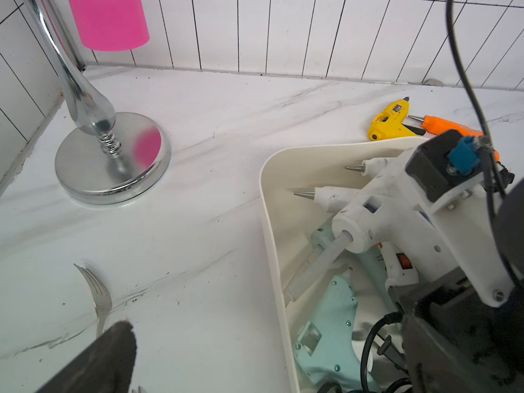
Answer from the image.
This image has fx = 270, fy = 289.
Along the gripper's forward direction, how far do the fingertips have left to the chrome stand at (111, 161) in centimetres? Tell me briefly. 27.3 centimetres in the pointing direction.
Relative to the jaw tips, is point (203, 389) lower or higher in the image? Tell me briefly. In the image, point (203, 389) appears lower than the jaw tips.
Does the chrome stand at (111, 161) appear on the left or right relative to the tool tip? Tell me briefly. I'm going with left.
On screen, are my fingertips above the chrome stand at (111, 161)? No.
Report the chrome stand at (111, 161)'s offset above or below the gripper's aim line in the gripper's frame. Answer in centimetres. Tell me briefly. Move the gripper 6.0 centimetres down.
